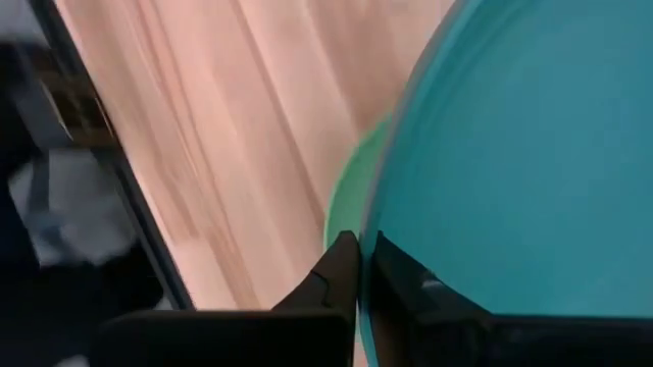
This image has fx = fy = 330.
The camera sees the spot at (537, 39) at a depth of 10.2 centimetres.
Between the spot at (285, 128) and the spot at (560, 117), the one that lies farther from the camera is the spot at (285, 128).
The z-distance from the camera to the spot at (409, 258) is 8.2 centimetres.
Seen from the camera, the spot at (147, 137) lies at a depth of 28.3 centimetres.
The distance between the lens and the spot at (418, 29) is 26.6 centimetres.
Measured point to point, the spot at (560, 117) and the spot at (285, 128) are 20.3 centimetres apart.
